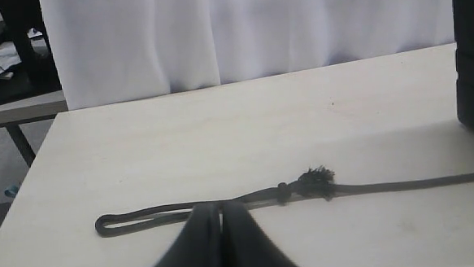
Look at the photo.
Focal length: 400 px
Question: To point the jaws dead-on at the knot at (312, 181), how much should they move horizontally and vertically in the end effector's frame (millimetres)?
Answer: The gripper should go 101 mm to the right and 117 mm down.

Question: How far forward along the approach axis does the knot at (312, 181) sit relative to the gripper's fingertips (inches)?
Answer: About 11.3 in.

